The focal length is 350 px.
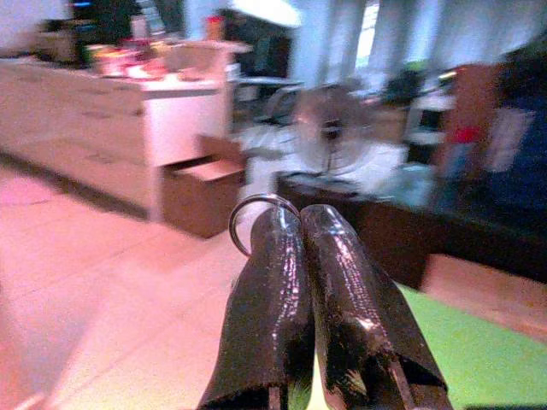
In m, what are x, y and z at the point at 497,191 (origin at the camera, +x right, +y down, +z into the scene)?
(0.617, -0.030, 0.955)

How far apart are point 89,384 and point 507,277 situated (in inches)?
43.25

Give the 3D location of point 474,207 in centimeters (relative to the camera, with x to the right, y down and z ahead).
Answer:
(52.7, 1.2, 90.7)

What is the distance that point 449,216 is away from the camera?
854 mm

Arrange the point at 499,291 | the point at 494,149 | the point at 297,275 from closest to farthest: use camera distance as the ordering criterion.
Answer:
1. the point at 297,275
2. the point at 499,291
3. the point at 494,149

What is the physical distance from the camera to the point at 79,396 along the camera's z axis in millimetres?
897

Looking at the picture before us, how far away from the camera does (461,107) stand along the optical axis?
1.054 meters

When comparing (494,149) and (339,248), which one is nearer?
(339,248)

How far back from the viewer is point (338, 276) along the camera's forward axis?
66 mm

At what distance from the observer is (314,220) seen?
0.285 ft

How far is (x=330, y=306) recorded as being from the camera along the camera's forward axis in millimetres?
62

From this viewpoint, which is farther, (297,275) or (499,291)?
(499,291)

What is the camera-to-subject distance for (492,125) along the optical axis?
1.003 m

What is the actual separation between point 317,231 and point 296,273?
1.7 cm

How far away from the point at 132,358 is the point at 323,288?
3.676ft

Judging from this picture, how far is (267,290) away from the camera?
62 millimetres

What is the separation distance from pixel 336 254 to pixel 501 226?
926 mm

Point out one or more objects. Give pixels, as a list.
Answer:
- metal key ring [232, 225]
